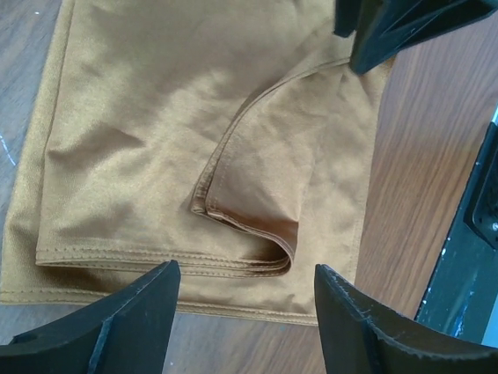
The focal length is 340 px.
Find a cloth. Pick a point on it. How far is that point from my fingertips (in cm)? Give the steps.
Where the fingertips would meet: at (245, 270), depth ≈ 14.8 cm
Cloth: at (201, 135), depth ≈ 22.2 cm
Forward = object depth - fingertip depth = 22.2 - 14.8 = 7.4 cm
Right of the fingertips ≈ -3.3 cm
Down from the fingertips ≈ -7.5 cm
Total distance = √(forward² + right² + down²) = √(7.4² + (-3.3)² + (-7.5)²) = 11.0 cm
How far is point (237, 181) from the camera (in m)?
0.23
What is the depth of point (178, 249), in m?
0.21
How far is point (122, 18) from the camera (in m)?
0.20
